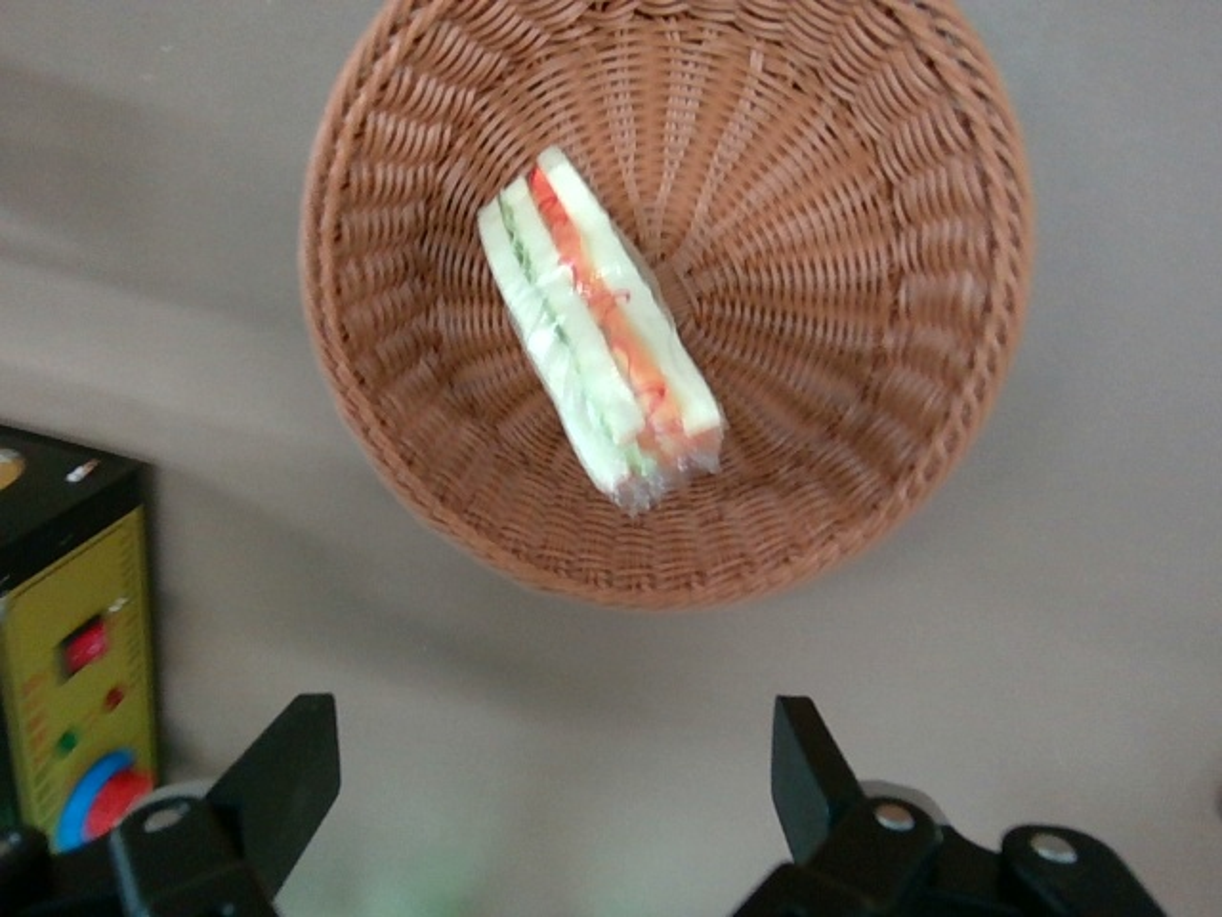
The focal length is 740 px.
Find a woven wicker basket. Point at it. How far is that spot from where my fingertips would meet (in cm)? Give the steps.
Where the fingertips would meet: at (561, 705), depth: about 16.3 cm
Woven wicker basket: at (812, 170), depth: about 31.6 cm
Forward = object depth - fingertip depth = 31.6 - 16.3 = 15.3 cm
Right of the fingertips: about 9.6 cm
Down from the fingertips: about -18.0 cm
Distance = sqrt(forward^2 + right^2 + down^2) = sqrt(15.3^2 + 9.6^2 + (-18.0)^2) = 25.5 cm
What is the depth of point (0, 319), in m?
0.396
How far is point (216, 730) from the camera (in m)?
0.505
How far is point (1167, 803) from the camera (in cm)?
44.2
